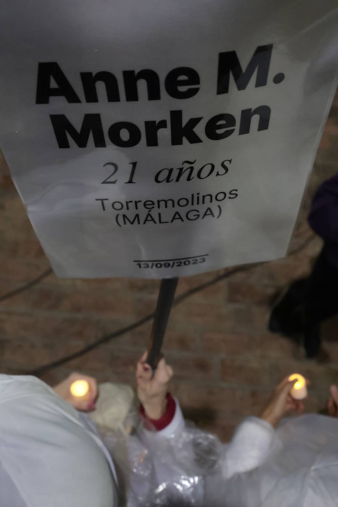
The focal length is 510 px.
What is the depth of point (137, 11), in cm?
88.4
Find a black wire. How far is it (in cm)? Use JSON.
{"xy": [150, 316], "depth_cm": 247.0}
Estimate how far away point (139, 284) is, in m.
2.566
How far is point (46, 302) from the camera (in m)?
2.526
